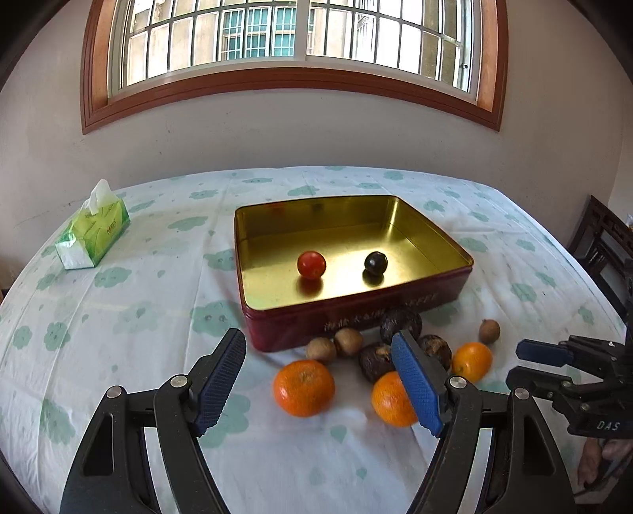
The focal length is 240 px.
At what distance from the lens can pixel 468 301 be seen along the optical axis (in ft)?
0.806

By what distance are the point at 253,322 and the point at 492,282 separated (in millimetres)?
310

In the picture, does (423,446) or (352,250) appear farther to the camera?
(352,250)

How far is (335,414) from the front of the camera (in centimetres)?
15.2

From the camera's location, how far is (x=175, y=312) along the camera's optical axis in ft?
0.699

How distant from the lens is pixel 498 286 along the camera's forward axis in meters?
0.268

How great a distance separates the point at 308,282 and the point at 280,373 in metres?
0.124

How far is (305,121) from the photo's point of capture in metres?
0.615

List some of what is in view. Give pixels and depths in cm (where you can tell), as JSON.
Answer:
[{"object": "tissue pack", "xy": [92, 233]}, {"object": "orange", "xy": [303, 388], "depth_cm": 14.1}, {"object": "black fruit", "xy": [376, 262], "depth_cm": 26.4}, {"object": "cloth", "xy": [118, 300], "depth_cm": 21.5}, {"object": "red fruit", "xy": [311, 265], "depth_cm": 24.9}]

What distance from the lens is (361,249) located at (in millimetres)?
316

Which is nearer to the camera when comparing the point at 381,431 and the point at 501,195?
the point at 381,431

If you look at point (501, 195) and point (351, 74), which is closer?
point (351, 74)

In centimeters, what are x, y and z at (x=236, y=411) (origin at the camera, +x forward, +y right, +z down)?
(14.8, -5.9, 10.4)

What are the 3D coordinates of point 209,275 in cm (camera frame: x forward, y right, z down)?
(26.1, -12.4, 0.9)

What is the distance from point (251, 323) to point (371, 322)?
104mm

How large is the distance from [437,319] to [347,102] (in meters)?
0.653

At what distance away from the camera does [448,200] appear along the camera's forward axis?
50.6 cm

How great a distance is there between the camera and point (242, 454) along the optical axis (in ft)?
0.403
